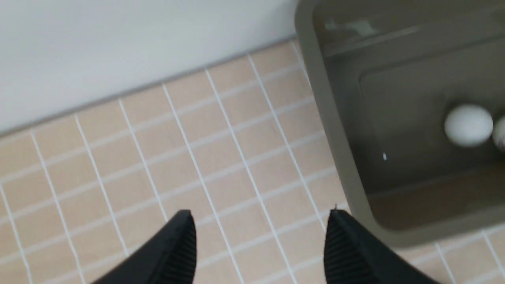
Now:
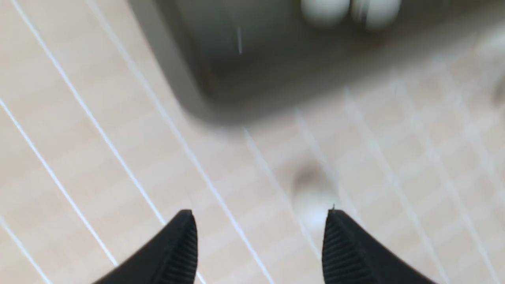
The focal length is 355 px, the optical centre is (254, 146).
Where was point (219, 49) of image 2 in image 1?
[371, 172]
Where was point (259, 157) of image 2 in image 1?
hidden
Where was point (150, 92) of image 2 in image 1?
[312, 199]
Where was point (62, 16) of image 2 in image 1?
[258, 135]
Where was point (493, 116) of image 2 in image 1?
out of view
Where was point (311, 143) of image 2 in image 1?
[446, 263]
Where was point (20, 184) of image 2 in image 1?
[208, 257]
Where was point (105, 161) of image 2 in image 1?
[272, 250]
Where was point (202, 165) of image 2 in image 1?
hidden
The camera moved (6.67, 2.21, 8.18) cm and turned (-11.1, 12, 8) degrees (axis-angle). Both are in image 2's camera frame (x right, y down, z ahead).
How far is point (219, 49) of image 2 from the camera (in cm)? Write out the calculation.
In image 1: (371, 172)
Lens distortion: small
With the camera's turn undone = (371, 172) rotated by (11.1, -12, -8) degrees = (291, 92)
Shift in x = 291 - 219 = 72 px
Pixels from centre = 291 - 254 = 37 px
Depth = (focal length * move right - pixels from centre * move ahead) / shift = (355 * 6.67 - 37 * 8.18) / 72 = (2367.85 - 302.66) / 72 = 2065.19 / 72 = 28.7 cm
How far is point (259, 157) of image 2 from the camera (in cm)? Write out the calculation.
In image 1: hidden, so can't triangulate
Estimated depth ~ 29.8 cm
